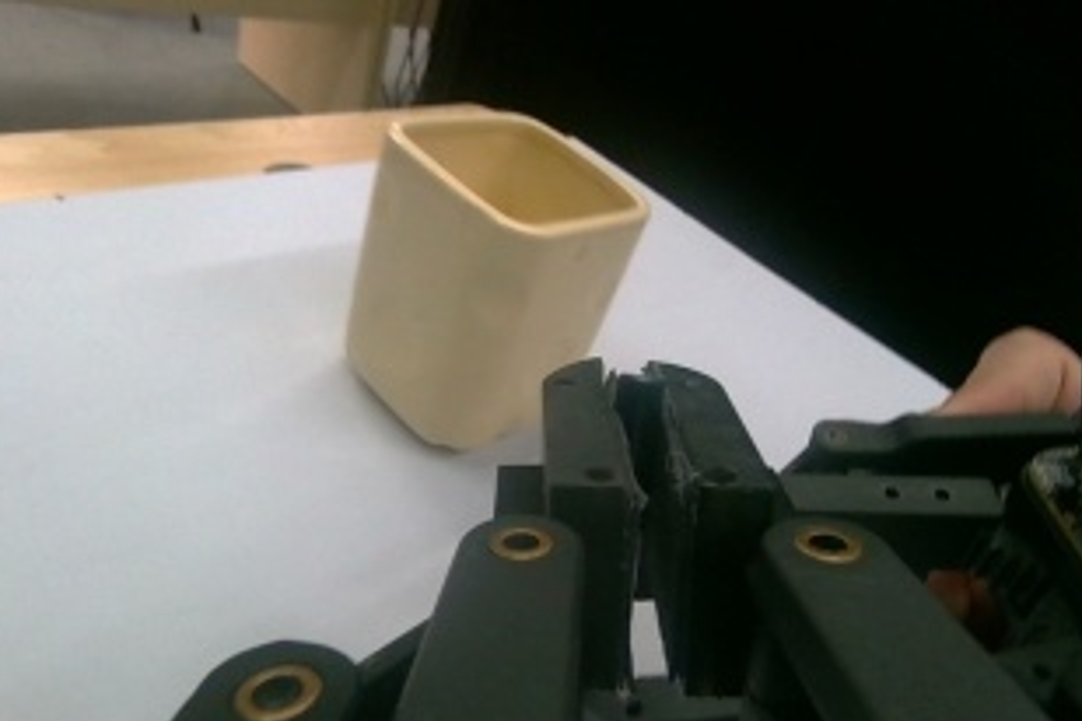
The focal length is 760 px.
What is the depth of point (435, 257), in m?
0.27
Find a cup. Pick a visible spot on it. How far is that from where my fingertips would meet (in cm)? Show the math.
Where the fingertips would meet: at (617, 433), depth ≈ 11.2 cm
Cup: at (505, 222), depth ≈ 24.6 cm
Forward = object depth − fingertip depth = 24.6 − 11.2 = 13.4 cm
Right of the fingertips ≈ -2.4 cm
Down from the fingertips ≈ -6.6 cm
Straight-line distance = √(forward² + right² + down²) = √(13.4² + (-2.4)² + (-6.6)²) = 15.1 cm
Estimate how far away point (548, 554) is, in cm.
7.4
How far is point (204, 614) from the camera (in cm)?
23.5
